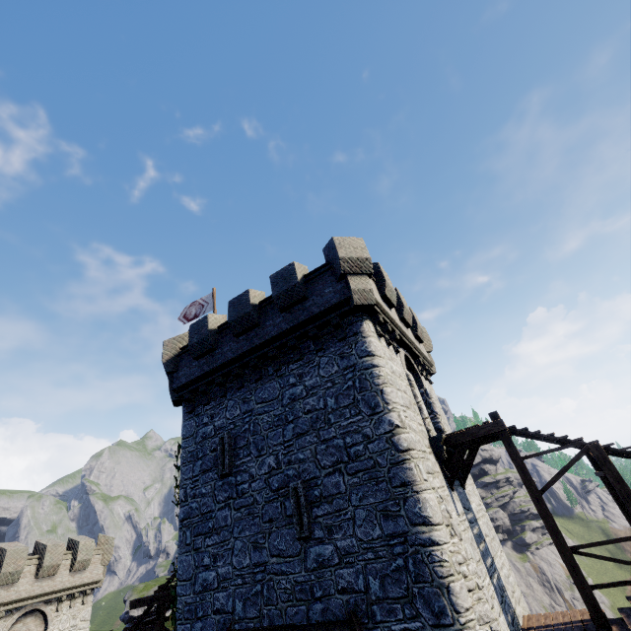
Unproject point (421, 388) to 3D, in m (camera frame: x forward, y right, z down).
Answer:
(15.75, 5.29, 3.67)

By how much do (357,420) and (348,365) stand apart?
1.90 meters

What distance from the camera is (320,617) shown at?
8547 millimetres

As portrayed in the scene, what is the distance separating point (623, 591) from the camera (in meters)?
66.6

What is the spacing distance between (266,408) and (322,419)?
8.51 feet

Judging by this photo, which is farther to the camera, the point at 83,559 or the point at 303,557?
the point at 83,559

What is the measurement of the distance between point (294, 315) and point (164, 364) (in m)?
7.43

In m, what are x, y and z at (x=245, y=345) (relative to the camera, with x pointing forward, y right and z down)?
(13.58, -2.99, 1.29)

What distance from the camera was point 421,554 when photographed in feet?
26.1

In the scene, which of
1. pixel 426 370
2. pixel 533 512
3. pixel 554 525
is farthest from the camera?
pixel 533 512

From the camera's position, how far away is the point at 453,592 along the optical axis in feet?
24.3

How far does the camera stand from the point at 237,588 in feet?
33.1

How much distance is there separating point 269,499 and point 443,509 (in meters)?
5.52

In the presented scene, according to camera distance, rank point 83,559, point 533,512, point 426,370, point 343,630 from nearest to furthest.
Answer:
point 343,630 → point 426,370 → point 83,559 → point 533,512

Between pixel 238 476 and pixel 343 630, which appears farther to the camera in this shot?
pixel 238 476

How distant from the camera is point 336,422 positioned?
10.5m

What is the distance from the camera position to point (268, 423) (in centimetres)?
1195

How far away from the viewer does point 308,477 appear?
1030cm

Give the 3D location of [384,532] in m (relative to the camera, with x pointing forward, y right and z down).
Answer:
(8.55, 1.86, 5.89)

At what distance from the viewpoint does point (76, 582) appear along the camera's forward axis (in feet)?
76.6

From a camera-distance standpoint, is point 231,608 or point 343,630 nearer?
point 343,630

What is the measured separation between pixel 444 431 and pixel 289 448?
25.2 ft

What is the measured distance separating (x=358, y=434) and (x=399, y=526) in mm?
2609
